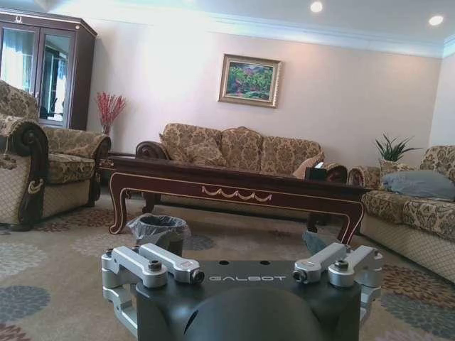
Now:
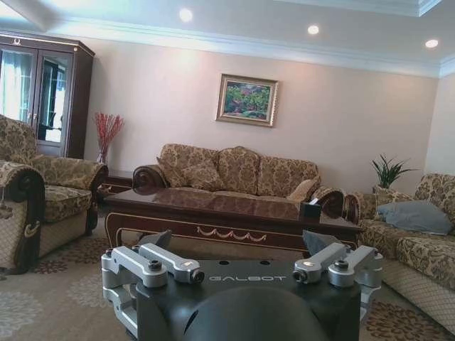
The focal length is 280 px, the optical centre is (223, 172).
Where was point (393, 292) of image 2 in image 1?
[399, 257]
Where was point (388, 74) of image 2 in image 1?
[391, 55]
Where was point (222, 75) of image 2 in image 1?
[225, 55]
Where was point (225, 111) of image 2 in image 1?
[227, 92]
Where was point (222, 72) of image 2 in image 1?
[225, 53]
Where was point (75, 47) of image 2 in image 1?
[77, 25]
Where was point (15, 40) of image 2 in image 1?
[17, 17]
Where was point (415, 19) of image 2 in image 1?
out of view
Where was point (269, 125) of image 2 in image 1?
[272, 105]
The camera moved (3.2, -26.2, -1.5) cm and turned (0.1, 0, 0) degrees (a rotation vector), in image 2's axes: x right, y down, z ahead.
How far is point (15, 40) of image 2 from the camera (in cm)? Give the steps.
In image 1: (17, 17)
Lens distortion: small
With the camera's turn undone = (17, 17) rotated by (-0.1, 0, 0) degrees = (17, 18)
Disparity in y = 18 − 40 = -22 px
Pixels from centre = 18 − 172 = -154 px
Depth = (focal length × move down − pixels from centre × move ahead) ÷ disparity = (280 × (-26.2) − (-154) × (-1.5)) ÷ (-22) = (-7336 − 231) ÷ (-22) = -7567 ÷ (-22) = 344.0 cm
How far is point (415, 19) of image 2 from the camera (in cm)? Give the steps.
In image 1: out of view, so can't triangulate
Depth ≈ 294.3 cm
